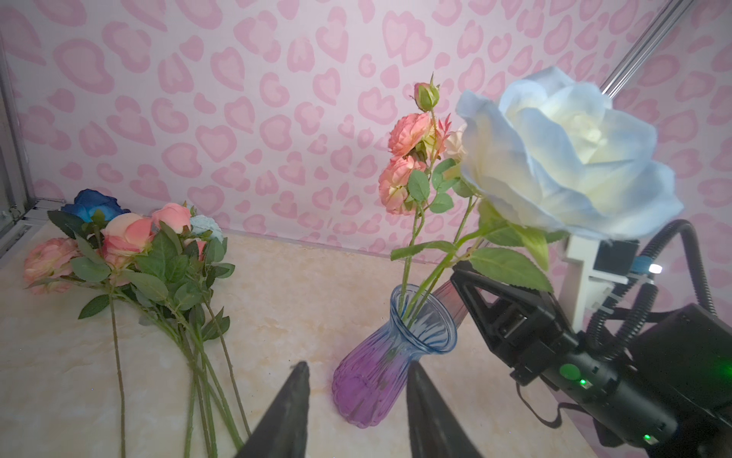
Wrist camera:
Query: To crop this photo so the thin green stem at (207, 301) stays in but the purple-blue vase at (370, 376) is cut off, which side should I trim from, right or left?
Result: Right
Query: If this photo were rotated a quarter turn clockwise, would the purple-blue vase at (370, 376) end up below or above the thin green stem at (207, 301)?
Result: Below
